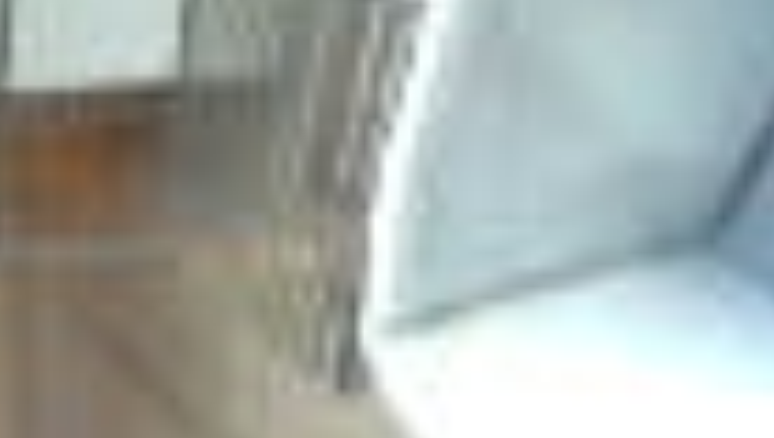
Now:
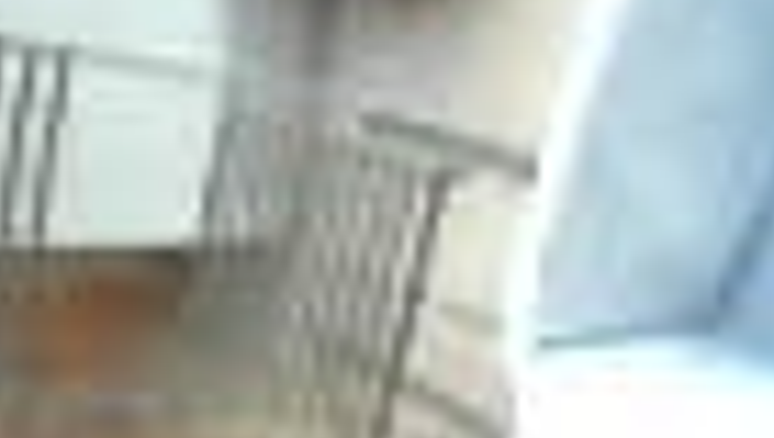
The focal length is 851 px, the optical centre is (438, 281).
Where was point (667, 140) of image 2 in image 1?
[633, 2]
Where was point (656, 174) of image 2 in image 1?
[631, 68]
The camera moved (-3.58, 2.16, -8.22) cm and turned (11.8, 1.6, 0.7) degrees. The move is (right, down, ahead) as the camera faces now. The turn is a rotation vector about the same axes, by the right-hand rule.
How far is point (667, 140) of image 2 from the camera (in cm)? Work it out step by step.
Match in image 1: (633, 2)
Lens distortion: too large to triangulate
Estimated depth ≈ 25.0 cm
